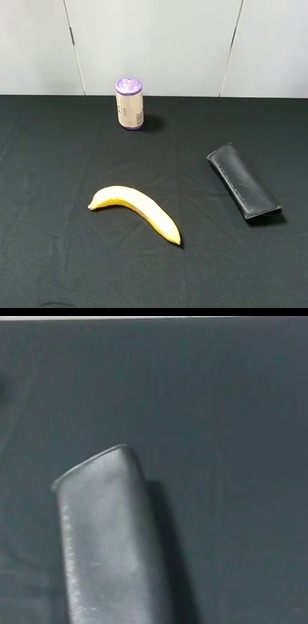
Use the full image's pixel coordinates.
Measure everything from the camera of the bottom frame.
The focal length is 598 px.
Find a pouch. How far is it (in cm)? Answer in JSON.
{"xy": [114, 557], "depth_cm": 40.0}
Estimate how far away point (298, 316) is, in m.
0.626
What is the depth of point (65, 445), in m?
0.526
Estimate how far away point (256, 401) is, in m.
0.545
